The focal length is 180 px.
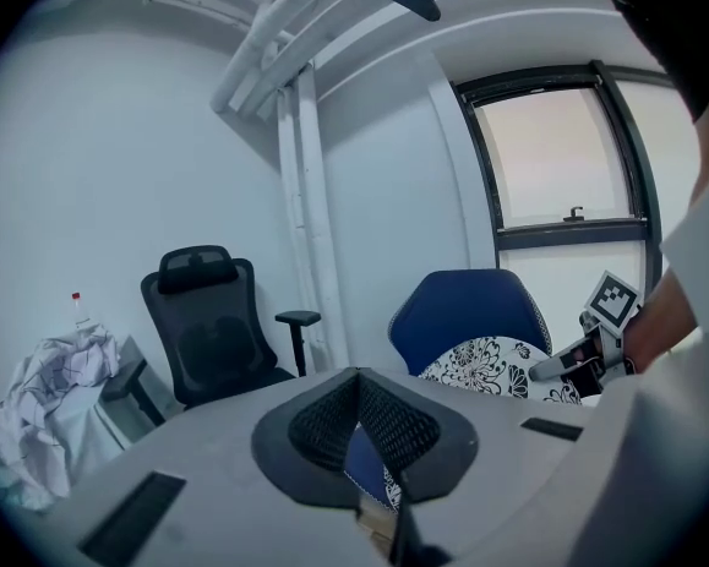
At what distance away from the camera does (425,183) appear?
65.3 centimetres

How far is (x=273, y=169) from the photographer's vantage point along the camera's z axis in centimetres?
104.3

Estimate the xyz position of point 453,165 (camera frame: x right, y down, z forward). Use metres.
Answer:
(0.371, -0.438, 0.571)

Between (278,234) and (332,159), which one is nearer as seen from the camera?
(332,159)

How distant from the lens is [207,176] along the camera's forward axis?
0.732 meters

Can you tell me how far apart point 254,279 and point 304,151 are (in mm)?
650

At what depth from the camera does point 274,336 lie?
1045mm

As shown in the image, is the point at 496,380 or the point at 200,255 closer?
the point at 496,380

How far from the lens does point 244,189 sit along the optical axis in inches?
35.46

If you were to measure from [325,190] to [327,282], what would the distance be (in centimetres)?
41.1

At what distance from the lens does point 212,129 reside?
70.5cm

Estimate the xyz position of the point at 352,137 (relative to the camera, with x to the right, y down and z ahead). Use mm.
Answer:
(-12, -743, 793)

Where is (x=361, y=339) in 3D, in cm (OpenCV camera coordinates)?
(4.1, 31.6, 101.1)

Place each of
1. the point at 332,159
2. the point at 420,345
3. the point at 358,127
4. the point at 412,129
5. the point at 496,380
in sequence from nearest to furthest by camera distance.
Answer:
the point at 496,380 < the point at 420,345 < the point at 412,129 < the point at 358,127 < the point at 332,159

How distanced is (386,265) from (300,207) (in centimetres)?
47.8

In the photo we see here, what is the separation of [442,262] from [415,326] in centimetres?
28.9

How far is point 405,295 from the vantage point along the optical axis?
80.5 cm

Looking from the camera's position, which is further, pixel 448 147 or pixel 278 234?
pixel 278 234

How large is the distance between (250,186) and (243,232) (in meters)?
0.288

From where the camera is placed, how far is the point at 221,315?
69.9 cm

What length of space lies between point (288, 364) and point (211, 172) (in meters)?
1.218

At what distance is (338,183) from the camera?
0.900 meters

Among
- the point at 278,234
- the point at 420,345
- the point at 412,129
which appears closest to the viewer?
the point at 420,345
